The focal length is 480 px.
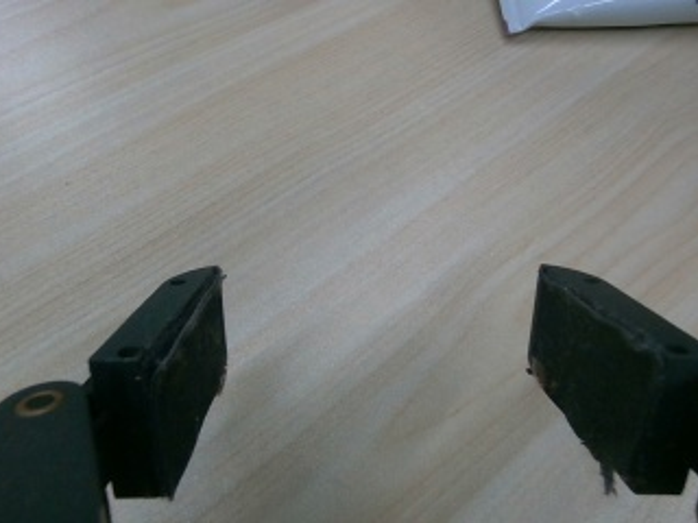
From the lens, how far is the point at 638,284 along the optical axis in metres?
0.142

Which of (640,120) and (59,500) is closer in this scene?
(59,500)

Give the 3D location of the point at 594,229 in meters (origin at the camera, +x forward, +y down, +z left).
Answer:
(0.150, -0.010, -0.078)

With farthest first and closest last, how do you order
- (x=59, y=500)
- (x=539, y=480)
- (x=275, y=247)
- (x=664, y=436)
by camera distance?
1. (x=275, y=247)
2. (x=539, y=480)
3. (x=664, y=436)
4. (x=59, y=500)

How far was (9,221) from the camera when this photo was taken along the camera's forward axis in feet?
0.450

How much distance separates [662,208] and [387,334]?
0.340 feet

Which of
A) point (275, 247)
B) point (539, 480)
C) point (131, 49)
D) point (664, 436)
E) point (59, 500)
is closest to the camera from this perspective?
point (59, 500)

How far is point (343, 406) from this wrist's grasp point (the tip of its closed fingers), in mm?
31

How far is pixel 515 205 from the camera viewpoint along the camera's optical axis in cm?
15.2

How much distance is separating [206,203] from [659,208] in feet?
0.481

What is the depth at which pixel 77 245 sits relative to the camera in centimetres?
13.5

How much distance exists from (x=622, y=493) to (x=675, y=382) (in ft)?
0.224

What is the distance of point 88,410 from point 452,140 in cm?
13.8

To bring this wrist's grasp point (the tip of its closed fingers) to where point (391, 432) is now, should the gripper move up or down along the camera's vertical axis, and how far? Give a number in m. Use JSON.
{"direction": "down", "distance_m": 0.035}

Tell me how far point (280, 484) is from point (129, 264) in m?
0.073

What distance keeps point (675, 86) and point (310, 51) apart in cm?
14.2

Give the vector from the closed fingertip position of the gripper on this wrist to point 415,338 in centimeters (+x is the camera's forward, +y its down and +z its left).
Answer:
(1.6, 1.4, -1.0)

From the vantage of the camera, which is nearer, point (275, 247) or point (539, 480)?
point (539, 480)

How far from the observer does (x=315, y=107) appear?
16.6cm

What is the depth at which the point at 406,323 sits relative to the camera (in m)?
0.131

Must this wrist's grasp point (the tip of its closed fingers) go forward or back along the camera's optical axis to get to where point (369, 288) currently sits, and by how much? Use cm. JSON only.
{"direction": "forward", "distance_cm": 2.2}

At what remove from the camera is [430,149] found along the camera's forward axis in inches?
6.33

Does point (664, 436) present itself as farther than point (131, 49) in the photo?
No

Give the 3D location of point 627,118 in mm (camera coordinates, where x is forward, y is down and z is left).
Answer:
(175, -53, -102)

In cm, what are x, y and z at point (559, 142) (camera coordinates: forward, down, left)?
(16.7, -4.2, -7.4)

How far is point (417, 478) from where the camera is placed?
0.113 metres

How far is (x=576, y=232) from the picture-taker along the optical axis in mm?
150
